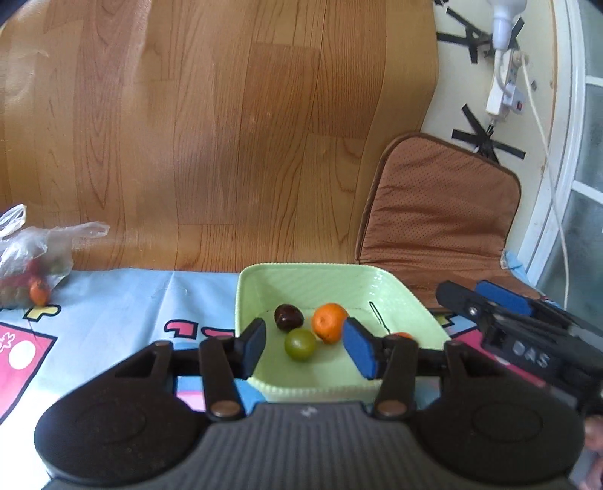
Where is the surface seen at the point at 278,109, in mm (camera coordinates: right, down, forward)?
(-39, -194, 325)

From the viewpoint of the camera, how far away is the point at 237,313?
219 mm

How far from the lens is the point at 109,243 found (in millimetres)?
355

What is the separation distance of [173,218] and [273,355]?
10.23 inches

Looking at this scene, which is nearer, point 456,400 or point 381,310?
point 456,400

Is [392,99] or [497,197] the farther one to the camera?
[497,197]

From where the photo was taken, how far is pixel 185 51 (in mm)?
261

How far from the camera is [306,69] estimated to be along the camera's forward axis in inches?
11.82

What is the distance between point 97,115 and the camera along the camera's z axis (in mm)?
274

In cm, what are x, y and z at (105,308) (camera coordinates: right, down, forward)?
(-23.3, 5.7, 25.7)

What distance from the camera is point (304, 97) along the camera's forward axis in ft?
1.052

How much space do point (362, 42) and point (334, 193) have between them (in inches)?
9.21

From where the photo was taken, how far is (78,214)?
0.335 m

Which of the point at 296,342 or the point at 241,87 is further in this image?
the point at 241,87

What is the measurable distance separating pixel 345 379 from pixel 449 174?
0.369 metres

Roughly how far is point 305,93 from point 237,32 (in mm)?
126

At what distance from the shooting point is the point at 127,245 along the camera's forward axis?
1.201 ft
